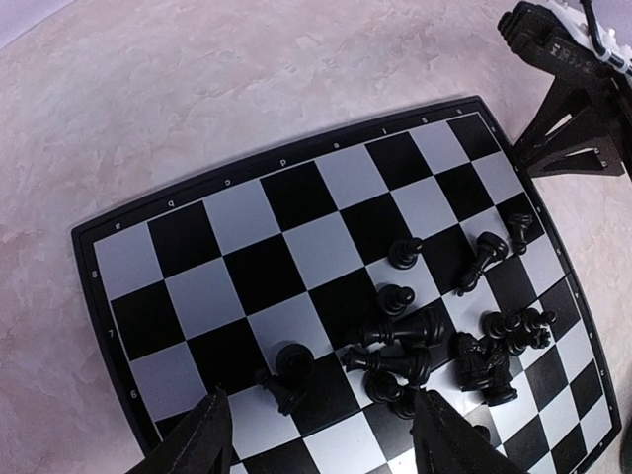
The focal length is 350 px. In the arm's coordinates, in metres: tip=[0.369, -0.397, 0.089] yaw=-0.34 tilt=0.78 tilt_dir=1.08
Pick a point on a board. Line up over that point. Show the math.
Board: at (258, 256)
Going straight down, the gripper lands at: (303, 388)
Gap right in the picture ≈ -0.020 m
Gap up in the picture ≈ 0.064 m
Picture right, in the arm's axes = (cos(yaw), sin(yaw)) = (cos(-0.34), sin(-0.34)) = (0.943, -0.333)
Picture up, in the arm's axes = (-sin(yaw), cos(yaw)) = (0.333, 0.943)
Move = gap right × picture right + gap up × picture up = -0.020 × (0.943, -0.333) + 0.064 × (0.333, 0.943) = (0.002, 0.067) m
Target = tip + move = (0.369, -0.397) + (0.002, 0.067) = (0.371, -0.330) m
Length of the move = √(0.002² + 0.067²) = 0.067 m
Already lined up (within 0.02 m)? 0.067 ≥ 0.02, so no
